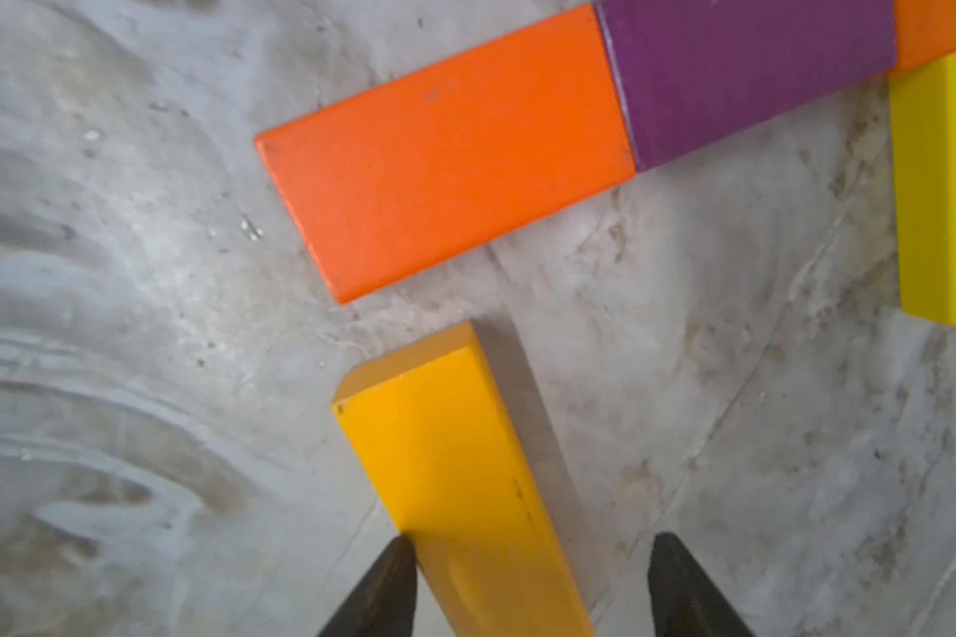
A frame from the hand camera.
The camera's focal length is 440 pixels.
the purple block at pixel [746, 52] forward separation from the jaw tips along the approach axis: 1.2 inches
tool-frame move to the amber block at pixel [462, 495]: 0.6 inches to the left; 0.5 inches up; 0.2 inches forward
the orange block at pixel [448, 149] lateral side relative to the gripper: Left
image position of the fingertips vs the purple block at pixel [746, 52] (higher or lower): Lower
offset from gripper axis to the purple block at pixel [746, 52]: 1.5 inches to the right; 3.6 inches up
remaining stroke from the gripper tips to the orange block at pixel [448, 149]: 0.7 inches
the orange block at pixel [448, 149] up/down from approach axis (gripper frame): 3.0 inches up
